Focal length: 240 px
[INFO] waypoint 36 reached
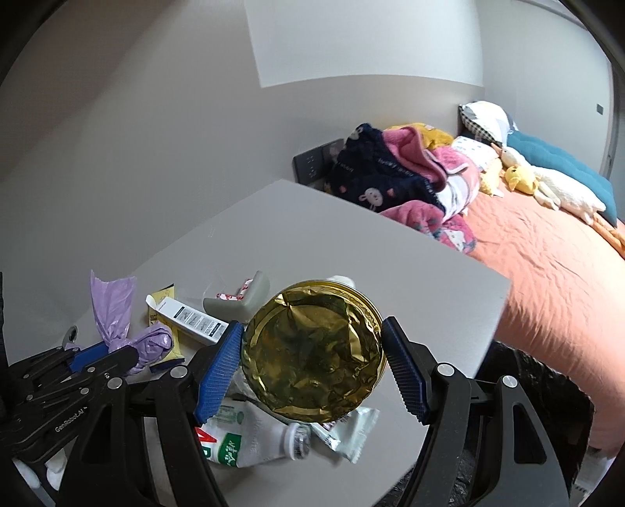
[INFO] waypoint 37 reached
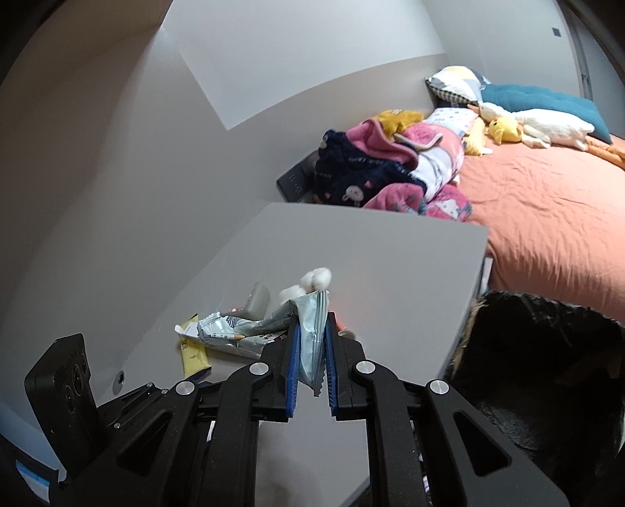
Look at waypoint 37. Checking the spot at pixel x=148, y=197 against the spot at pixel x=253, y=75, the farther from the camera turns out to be the spot at pixel x=253, y=75.
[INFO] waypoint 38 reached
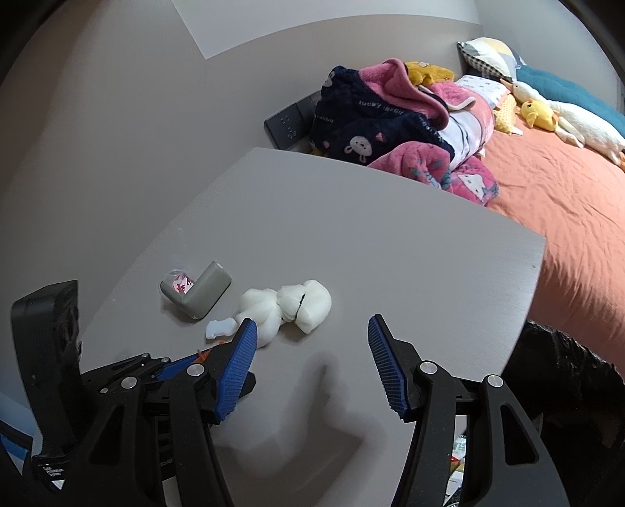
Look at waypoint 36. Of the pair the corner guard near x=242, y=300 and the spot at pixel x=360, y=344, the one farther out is the corner guard near x=242, y=300.
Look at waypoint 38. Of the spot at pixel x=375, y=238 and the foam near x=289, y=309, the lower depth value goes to the foam near x=289, y=309.
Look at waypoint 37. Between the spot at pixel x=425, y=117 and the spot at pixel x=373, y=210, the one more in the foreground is the spot at pixel x=373, y=210.
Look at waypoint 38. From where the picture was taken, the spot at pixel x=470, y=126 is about 439 millimeters away.
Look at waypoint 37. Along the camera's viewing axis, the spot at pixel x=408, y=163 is 478 millimeters out.
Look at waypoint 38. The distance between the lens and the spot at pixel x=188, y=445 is 41 millimeters.
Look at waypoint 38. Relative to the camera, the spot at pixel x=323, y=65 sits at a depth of 424 millimeters.
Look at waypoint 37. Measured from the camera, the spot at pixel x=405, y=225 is 328 millimeters away.
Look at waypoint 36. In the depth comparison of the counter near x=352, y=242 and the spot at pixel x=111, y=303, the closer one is the spot at pixel x=111, y=303.
